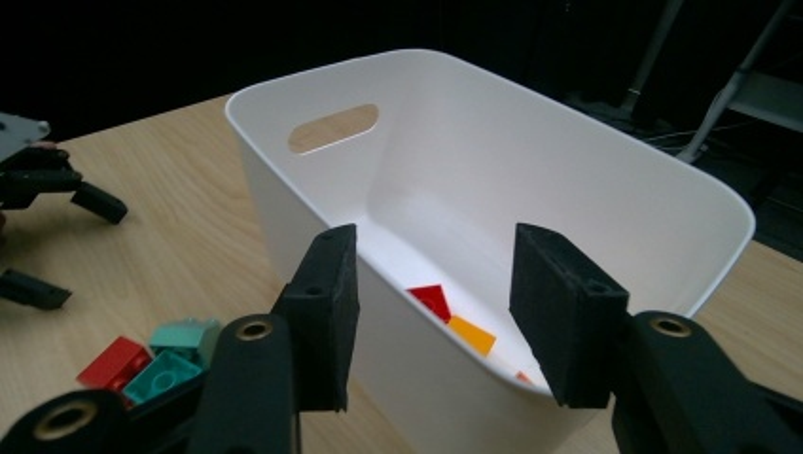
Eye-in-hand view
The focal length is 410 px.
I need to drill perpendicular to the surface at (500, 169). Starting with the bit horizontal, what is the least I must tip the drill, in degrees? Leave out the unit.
2
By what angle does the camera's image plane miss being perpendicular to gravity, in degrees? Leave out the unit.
47
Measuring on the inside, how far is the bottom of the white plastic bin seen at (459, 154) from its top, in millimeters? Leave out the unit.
145
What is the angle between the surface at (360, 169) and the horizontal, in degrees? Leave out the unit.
87
